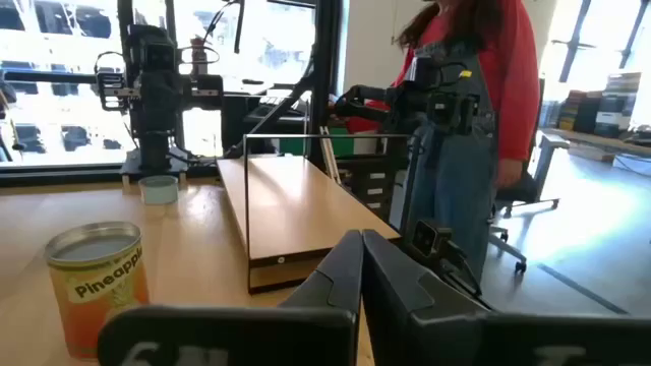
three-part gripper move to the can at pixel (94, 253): Left: 7.9 inches, down: 3.4 inches, forward: 5.2 inches
